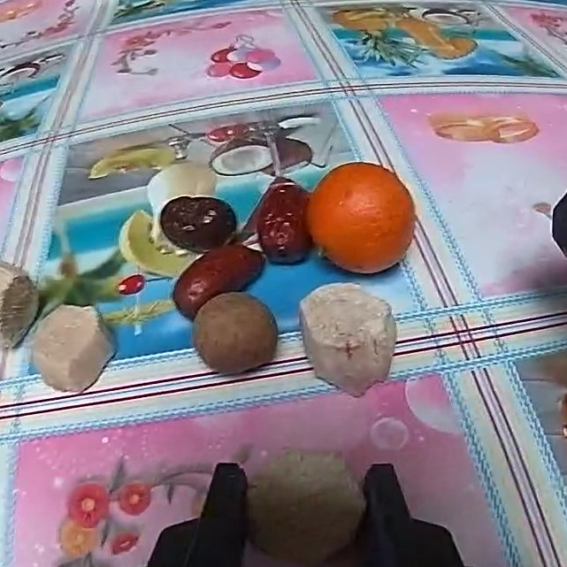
Cutting a strip off one side of this photo to lose the small brown round fruit near 233,328 but keep the orange near 362,204, which side should I cut, right or left?
left

After rotating the image 180 degrees, does the orange near 362,204 appear to the left of the small brown round fruit near 233,328?
yes

